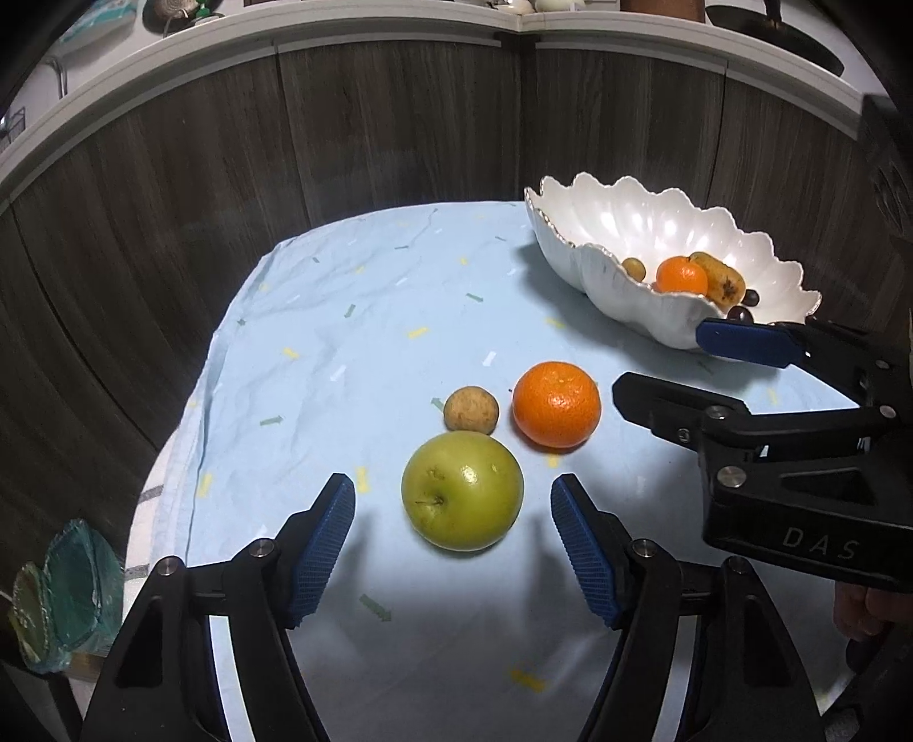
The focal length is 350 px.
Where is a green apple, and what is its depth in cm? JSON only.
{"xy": [461, 483], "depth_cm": 11.9}
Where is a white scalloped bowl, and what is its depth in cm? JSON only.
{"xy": [588, 225], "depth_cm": 32.3}
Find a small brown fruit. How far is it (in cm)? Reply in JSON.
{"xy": [471, 408], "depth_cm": 17.1}
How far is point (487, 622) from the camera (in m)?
0.118
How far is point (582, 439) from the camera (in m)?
0.163
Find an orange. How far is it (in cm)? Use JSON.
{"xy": [556, 400], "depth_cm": 15.8}
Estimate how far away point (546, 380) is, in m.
0.164
